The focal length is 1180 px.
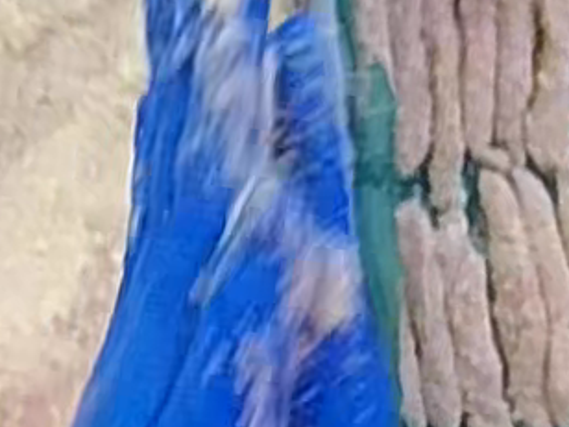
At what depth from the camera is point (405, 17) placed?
520 millimetres

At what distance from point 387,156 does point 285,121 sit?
213 millimetres

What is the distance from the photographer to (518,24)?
0.518 meters

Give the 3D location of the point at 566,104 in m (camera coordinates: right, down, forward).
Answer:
(0.128, -0.050, 0.528)

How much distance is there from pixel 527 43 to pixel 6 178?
0.779ft

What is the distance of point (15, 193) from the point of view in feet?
1.719

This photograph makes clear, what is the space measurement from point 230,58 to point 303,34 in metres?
0.043

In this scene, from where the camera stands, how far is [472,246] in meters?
0.531

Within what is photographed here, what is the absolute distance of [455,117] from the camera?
52.7 centimetres

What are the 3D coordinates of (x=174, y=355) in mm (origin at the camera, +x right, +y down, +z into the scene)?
(-27, 35, 290)

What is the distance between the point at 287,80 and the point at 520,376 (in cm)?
27.3

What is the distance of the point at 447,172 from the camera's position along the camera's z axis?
1.741 feet

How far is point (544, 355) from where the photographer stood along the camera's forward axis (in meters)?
0.531

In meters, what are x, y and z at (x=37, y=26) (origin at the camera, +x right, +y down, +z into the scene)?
(-0.107, -0.081, 0.521)

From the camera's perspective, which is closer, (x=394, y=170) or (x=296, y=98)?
(x=296, y=98)

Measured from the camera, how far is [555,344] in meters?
0.531

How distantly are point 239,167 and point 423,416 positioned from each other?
0.946 ft

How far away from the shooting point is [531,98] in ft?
1.723

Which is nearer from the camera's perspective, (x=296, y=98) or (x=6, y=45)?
(x=296, y=98)

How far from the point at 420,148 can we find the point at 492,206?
0.043 metres
